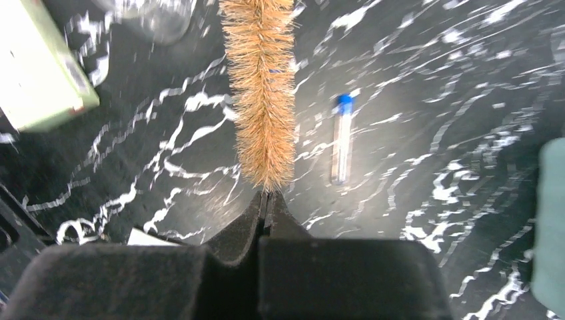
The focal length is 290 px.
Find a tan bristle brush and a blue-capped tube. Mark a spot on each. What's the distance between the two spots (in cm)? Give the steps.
Tan bristle brush: pixel (258, 20), depth ≈ 9.9 cm
Blue-capped tube: pixel (342, 147), depth ≈ 27.6 cm
Gap across the image ≈ 7.3 cm
Depth gap = 27.6 - 9.9 = 17.7 cm
Total distance = √(gap across the image² + depth gap²) = √(7.3² + 17.7²) = 19.1 cm
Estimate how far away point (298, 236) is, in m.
0.08
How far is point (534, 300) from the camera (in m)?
0.30
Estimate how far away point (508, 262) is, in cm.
29.7
